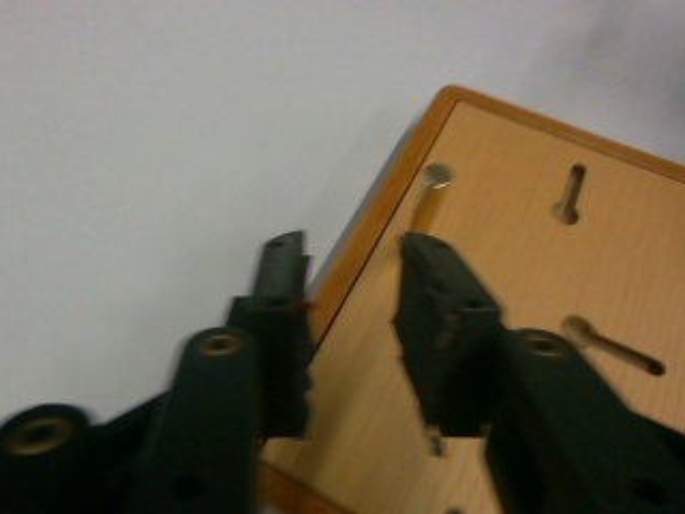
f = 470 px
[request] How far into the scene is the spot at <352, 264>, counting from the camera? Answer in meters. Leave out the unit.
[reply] 0.156
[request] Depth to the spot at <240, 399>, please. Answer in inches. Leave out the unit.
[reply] 2.4
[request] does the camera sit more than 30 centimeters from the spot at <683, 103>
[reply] no
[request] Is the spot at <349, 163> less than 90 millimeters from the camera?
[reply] no
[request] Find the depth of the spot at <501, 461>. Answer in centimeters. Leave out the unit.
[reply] 6.9
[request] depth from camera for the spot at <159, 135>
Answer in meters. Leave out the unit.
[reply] 0.209
